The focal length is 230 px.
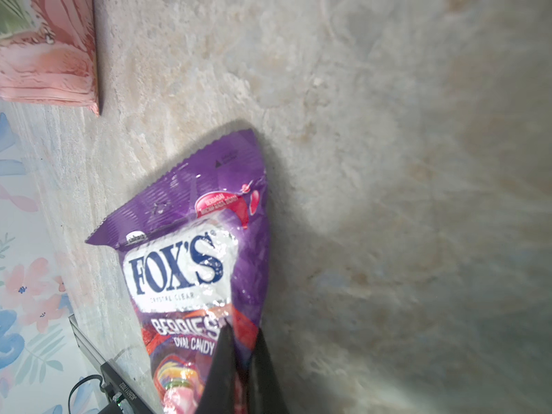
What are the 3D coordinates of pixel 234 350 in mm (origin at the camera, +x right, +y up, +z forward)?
(-14, -45, 76)

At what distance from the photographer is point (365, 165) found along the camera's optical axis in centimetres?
7.6

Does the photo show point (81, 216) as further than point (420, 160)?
Yes

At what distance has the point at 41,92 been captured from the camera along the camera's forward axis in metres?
0.115

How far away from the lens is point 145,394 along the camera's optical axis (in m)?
0.271

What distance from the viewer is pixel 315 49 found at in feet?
0.245

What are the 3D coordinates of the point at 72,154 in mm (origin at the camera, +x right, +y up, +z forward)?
(-206, 51, 210)

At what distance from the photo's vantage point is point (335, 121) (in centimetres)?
7.7

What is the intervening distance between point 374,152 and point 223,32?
0.071 m

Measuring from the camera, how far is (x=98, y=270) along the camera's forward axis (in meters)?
0.254

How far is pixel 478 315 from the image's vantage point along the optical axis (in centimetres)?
7.1

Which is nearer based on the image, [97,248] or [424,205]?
[424,205]

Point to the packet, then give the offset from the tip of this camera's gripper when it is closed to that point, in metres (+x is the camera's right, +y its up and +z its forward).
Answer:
(188, 229), offset (-0.026, 0.041, 0.009)

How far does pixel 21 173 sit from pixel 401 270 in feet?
2.124

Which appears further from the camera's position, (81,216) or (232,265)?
(81,216)

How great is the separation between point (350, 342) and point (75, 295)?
0.486m

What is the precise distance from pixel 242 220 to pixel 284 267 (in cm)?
3.0

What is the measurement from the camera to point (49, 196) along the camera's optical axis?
0.307m
